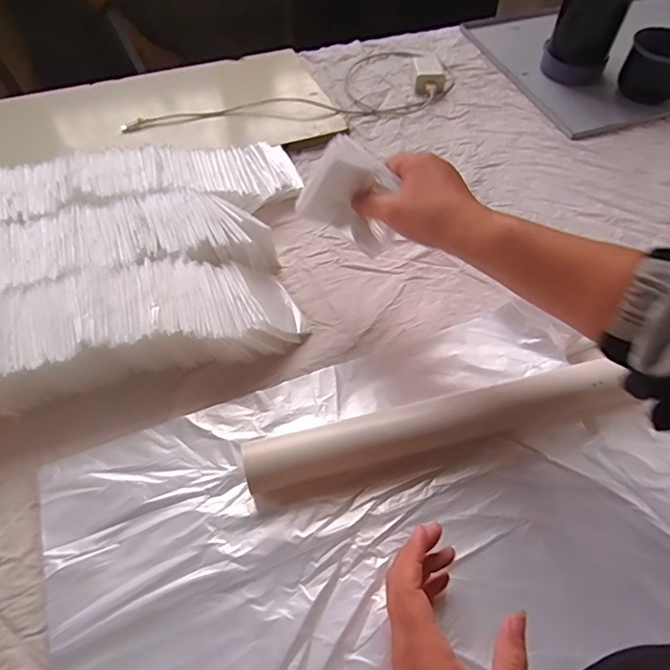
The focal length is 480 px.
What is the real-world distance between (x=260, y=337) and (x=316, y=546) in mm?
178

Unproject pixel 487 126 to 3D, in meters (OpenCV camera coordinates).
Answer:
(0.210, -0.287, 0.664)

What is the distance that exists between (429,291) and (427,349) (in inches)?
3.01

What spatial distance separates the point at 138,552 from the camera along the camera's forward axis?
353 mm

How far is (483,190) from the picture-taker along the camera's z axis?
1.944 ft

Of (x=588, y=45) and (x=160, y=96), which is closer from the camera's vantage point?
(x=588, y=45)

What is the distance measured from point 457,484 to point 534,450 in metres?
0.072

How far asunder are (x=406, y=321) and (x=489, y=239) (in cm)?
15.6

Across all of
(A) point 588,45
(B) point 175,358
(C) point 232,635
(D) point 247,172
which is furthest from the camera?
(A) point 588,45

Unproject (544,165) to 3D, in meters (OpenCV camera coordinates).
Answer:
(0.273, -0.220, 0.625)

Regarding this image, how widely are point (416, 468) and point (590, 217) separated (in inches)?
15.07

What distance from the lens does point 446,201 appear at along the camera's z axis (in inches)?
13.83

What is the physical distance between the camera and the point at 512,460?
39.5 cm

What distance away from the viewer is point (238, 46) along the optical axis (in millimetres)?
1698

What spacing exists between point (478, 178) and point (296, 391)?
37.3cm

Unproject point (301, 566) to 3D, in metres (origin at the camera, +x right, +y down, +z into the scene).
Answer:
(-0.024, 0.168, 0.349)

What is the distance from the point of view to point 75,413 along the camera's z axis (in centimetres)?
43.3

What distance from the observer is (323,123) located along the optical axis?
64.6 centimetres

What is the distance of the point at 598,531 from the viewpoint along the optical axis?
14.60 inches

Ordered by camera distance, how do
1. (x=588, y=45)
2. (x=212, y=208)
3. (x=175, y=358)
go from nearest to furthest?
(x=175, y=358) → (x=212, y=208) → (x=588, y=45)

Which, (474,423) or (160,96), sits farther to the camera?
(160,96)

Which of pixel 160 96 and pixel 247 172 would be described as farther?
pixel 160 96

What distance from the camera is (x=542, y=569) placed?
1.181ft
